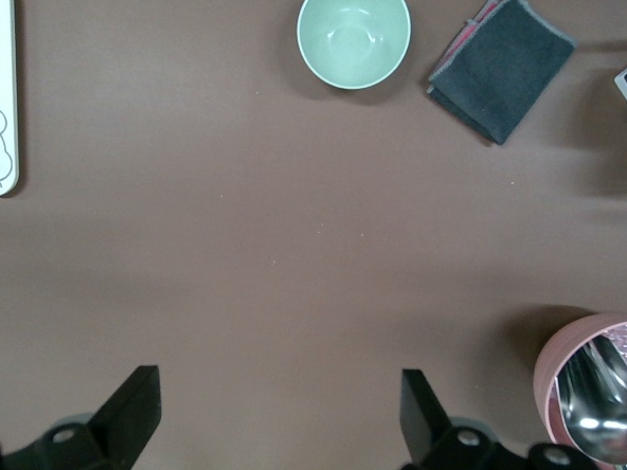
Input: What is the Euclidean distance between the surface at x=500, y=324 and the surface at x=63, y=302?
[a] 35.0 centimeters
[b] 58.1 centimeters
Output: [b] 58.1 centimeters
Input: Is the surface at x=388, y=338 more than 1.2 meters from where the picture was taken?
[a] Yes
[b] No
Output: [b] No
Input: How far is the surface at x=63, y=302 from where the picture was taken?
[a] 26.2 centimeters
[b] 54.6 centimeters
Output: [b] 54.6 centimeters
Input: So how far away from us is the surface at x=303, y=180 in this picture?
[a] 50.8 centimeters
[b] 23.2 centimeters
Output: [a] 50.8 centimeters
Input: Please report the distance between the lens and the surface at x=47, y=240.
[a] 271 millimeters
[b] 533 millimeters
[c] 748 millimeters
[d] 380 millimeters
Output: [b] 533 millimeters
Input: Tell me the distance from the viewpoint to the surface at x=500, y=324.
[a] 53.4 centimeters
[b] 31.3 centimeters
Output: [a] 53.4 centimeters
